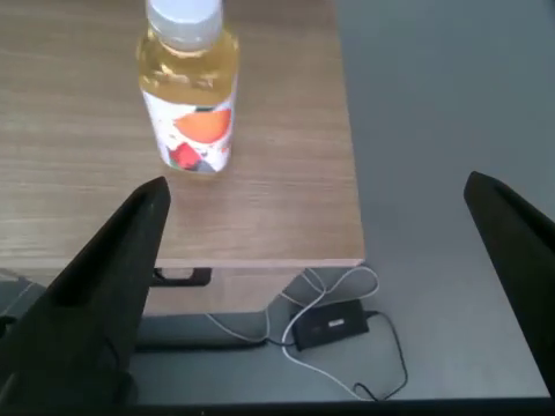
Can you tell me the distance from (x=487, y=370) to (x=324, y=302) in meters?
0.521

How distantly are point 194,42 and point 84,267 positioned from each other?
0.494 feet

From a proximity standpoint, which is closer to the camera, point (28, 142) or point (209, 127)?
point (209, 127)

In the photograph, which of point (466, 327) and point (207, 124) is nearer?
point (207, 124)

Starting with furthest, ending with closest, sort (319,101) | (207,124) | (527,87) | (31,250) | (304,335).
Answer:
(527,87)
(304,335)
(319,101)
(31,250)
(207,124)

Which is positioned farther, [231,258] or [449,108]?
[449,108]

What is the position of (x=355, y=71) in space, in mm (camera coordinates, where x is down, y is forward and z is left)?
(-519, 1419, -298)

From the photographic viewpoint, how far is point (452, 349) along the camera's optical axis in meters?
1.092

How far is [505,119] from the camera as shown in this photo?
4.818ft

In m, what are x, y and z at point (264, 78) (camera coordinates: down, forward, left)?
(-0.140, 0.406, 0.014)

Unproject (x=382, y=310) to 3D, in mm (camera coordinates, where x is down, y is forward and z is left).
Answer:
(302, 1102, -310)

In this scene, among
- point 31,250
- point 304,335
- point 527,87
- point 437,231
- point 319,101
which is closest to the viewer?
point 31,250

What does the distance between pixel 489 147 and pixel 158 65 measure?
1.481m

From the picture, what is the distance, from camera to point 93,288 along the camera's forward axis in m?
0.080

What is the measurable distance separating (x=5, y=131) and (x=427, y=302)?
111.8cm

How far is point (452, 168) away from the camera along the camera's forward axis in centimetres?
133.8

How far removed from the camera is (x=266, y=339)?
40.12 inches

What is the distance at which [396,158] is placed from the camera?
130.8cm

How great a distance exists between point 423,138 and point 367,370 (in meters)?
0.829

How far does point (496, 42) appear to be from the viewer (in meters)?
1.631

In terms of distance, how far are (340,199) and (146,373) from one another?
2.690 feet

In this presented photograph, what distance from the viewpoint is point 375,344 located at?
3.487ft

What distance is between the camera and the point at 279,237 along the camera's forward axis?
343 millimetres
